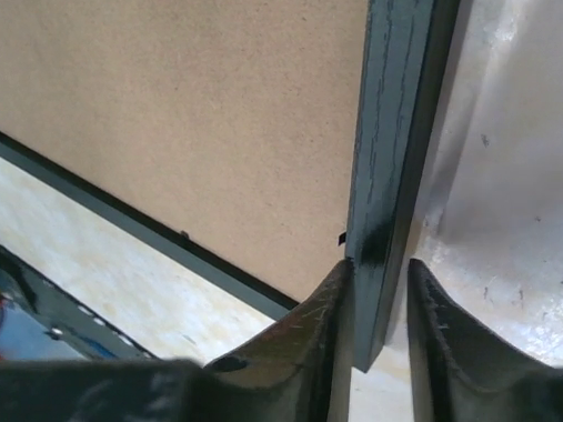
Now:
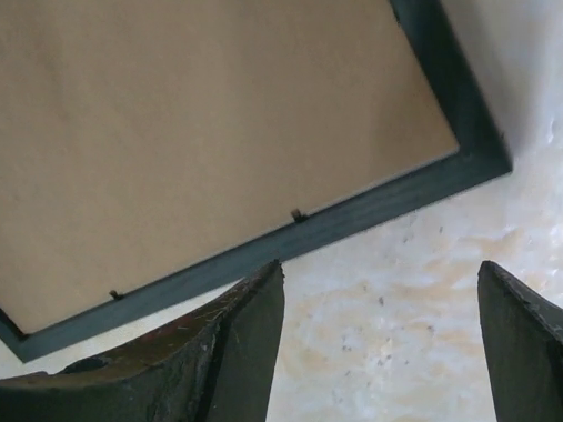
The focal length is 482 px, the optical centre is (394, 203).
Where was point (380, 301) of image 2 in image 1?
out of view
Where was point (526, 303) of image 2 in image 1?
on the gripper
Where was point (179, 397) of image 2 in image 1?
on the gripper
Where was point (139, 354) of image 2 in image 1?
on the gripper
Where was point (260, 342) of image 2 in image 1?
on the gripper
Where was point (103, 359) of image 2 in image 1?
on the gripper
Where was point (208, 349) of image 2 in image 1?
on the gripper
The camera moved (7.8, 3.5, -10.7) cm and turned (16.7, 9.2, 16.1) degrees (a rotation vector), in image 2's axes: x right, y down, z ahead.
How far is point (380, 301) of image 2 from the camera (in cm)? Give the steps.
Match in image 1: out of view, so can't triangulate
Depth ≈ 24.8 cm
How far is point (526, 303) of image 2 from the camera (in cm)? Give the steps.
Match in image 1: it moves with the camera, so can't triangulate
Depth ≈ 10.4 cm
